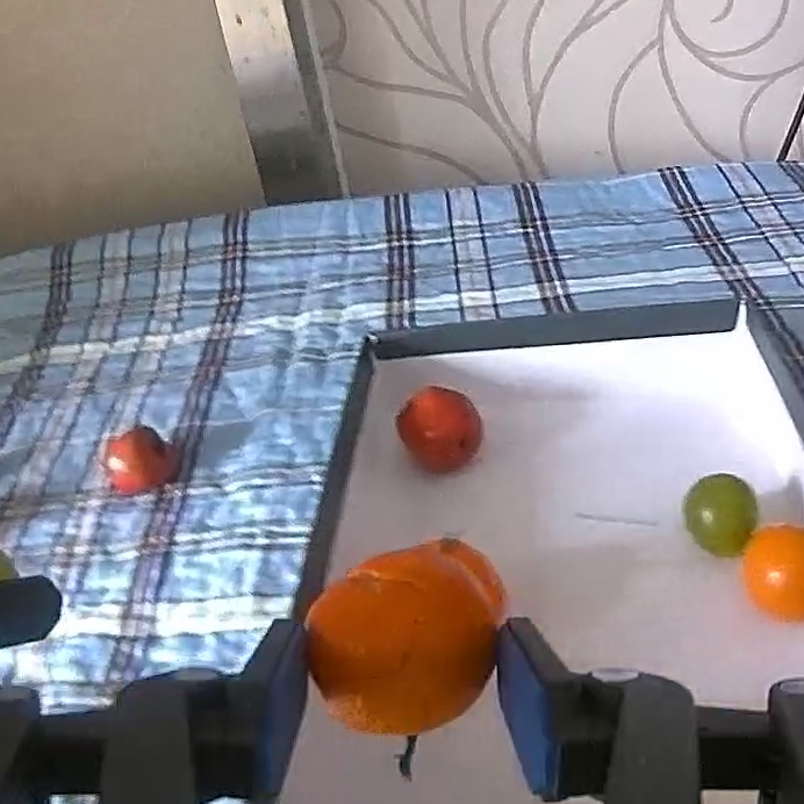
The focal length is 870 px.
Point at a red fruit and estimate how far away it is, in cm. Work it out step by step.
Location: (438, 423)
Edges: (417, 393), (465, 464)
Apparent size = sqrt((465 - 417)**2 + (464 - 393)**2) = 86 px
Physical size ~ 3.5 cm
Depth = focal length * physical size / apparent size = 870 * 3.5 / 86 = 35.4 cm
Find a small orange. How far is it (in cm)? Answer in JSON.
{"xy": [792, 565], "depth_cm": 24.5}
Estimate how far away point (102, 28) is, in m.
0.590
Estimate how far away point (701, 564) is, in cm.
28.6
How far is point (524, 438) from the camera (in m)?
0.363
